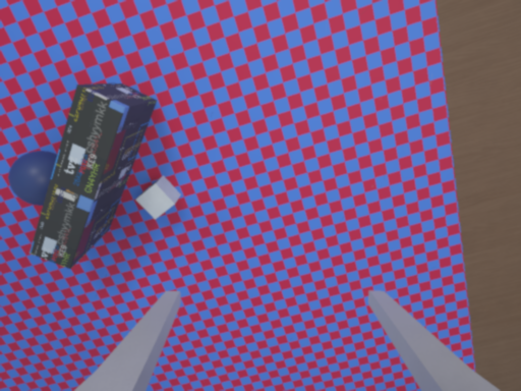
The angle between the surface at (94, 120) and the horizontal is 0 deg.
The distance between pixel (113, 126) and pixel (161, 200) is 10.3 cm.
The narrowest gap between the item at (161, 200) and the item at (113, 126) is 2.1 cm.
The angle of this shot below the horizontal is 70 deg.
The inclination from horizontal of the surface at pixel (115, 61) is 0 deg.
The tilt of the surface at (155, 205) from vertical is 90 deg.
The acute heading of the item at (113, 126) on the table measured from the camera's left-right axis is 64 deg.
